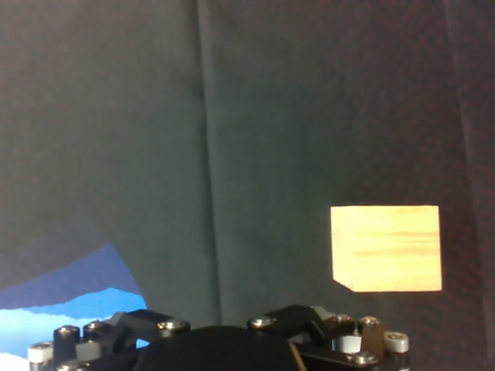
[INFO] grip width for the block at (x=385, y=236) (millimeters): 78
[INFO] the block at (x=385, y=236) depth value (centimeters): 32.4
